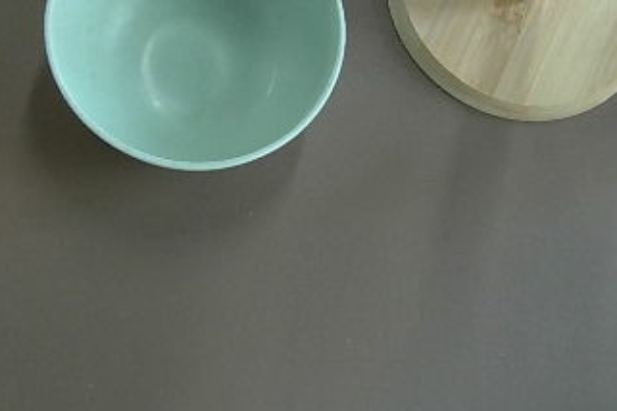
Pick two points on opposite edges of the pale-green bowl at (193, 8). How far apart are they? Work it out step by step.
Actual span ≈ 13.4 cm
Opposite edges: (45, 29), (345, 29)
Span in the image = 345 − 45 = 300 px
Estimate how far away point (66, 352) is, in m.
0.407
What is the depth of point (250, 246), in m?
0.432
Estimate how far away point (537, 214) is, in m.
0.455
